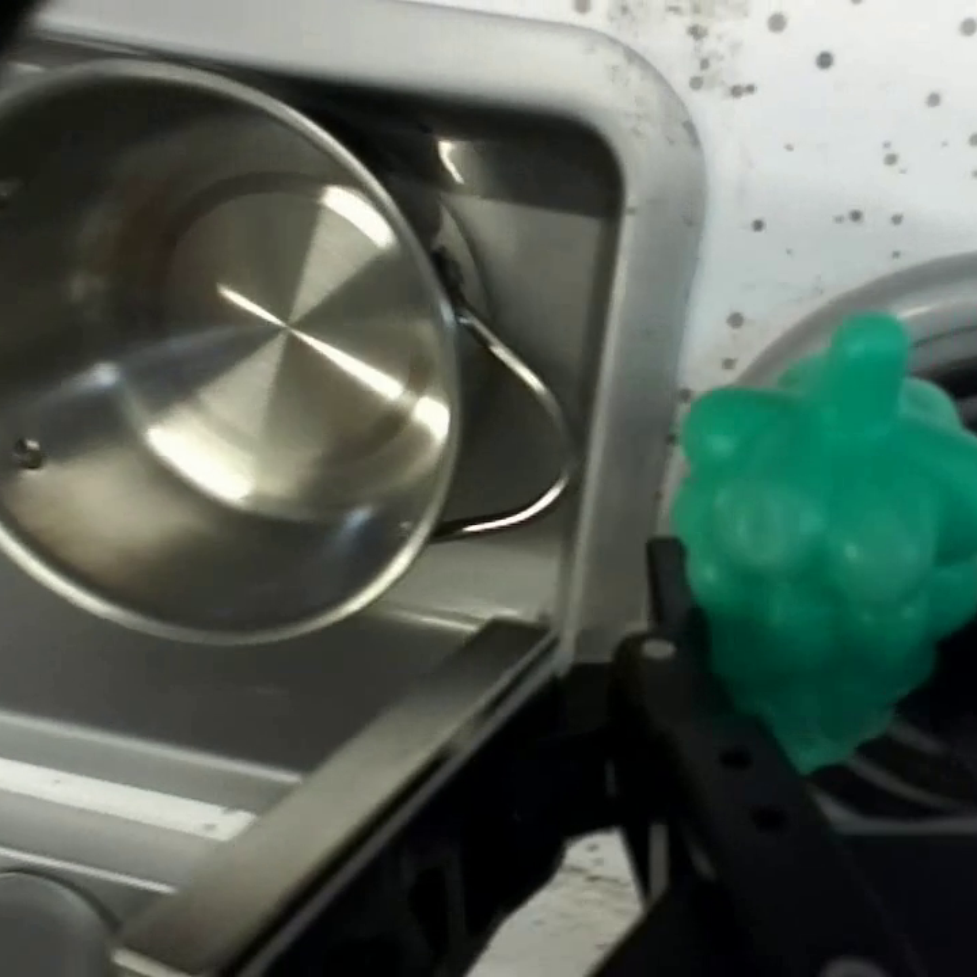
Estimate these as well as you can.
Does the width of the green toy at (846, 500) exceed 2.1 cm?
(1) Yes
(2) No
1
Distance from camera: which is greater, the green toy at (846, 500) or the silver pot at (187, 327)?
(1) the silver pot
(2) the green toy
1
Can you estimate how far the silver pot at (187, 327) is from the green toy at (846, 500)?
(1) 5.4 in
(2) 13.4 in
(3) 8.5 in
3
